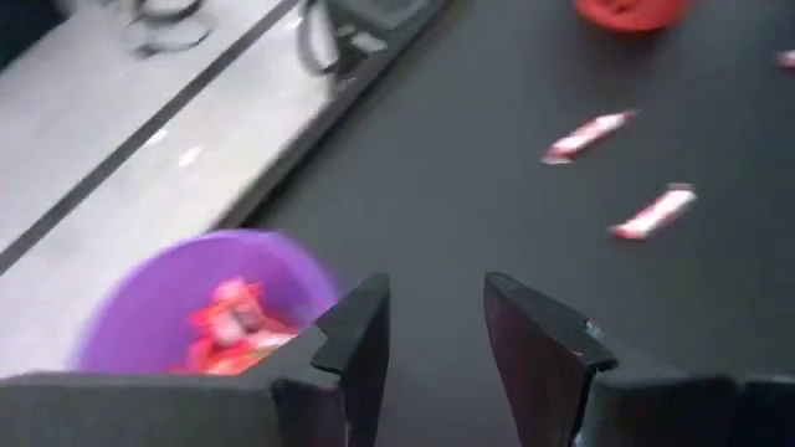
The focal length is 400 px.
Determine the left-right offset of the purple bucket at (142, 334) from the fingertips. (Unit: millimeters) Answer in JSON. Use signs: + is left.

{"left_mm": 170}

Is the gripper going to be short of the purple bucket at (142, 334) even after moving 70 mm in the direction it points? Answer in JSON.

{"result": true}

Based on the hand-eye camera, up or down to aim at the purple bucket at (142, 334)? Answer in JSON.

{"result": "down"}

